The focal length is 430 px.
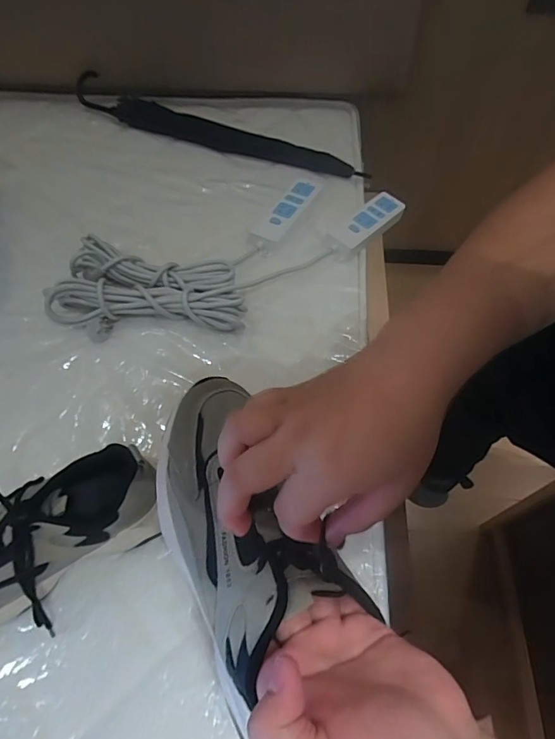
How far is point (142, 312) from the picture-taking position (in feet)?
2.022

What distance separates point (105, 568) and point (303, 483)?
0.336 meters

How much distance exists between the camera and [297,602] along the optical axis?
251 millimetres

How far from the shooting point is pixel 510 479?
98.8 centimetres

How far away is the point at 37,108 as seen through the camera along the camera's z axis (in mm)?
858

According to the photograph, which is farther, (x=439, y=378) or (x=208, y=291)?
(x=208, y=291)

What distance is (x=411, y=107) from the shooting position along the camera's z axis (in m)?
1.025

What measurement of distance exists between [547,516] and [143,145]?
3.286ft

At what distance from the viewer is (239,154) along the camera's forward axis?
2.752ft

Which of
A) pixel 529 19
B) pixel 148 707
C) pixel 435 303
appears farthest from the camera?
pixel 529 19

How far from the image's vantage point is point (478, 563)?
36.49 inches

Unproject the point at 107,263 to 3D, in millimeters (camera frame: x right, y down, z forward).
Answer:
(-246, -154, 631)

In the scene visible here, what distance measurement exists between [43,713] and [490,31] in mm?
1234

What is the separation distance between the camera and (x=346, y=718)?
0.186 metres

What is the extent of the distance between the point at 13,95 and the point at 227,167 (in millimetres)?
477

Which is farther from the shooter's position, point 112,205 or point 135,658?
point 112,205

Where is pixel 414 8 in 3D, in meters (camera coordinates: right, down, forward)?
(0.217, -0.573, 0.689)

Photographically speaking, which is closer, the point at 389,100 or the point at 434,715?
the point at 434,715

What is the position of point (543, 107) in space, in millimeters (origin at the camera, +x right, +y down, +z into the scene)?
(617, -609, 1008)

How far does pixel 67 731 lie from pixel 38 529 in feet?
0.597

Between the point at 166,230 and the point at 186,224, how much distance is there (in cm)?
3.6

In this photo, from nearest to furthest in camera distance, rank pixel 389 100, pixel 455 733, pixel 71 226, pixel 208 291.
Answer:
pixel 455 733 < pixel 208 291 < pixel 71 226 < pixel 389 100

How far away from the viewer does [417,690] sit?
0.688 feet
